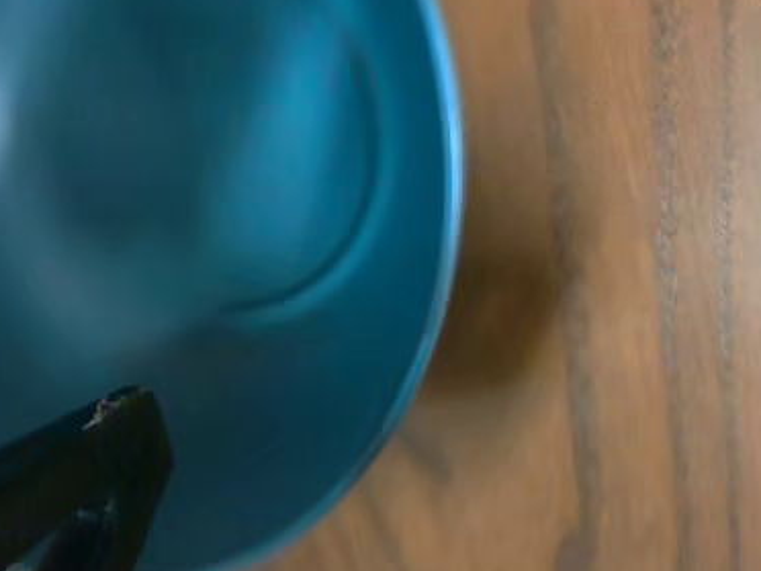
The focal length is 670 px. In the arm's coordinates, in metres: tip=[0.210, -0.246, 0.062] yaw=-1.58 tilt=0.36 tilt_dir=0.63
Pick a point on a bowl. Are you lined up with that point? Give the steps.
Bowl: pixel (146, 121)
Going straight down, the gripper lands at: (539, 309)
Offset right in the image ~ -0.105 m
Offset up in the image ~ 0.046 m
Image right, in the arm's axes = (cos(yaw), sin(yaw)) = (cos(-1.58), sin(-1.58)) = (-0.009, -1.000)
Image up, in the arm's axes = (-sin(yaw), cos(yaw)) = (1.000, -0.009)
Move = offset right * image right + offset up * image up = -0.105 * (-0.009, -1.000) + 0.046 * (1.000, -0.009) = (0.047, 0.105) m
Target = tip + move = (0.210, -0.246) + (0.047, 0.105) = (0.257, -0.141) m
Length of the move = sqrt(0.047**2 + 0.105**2) = 0.115 m
Lined up (within 0.02 m)? 0.115 >= 0.02, so no
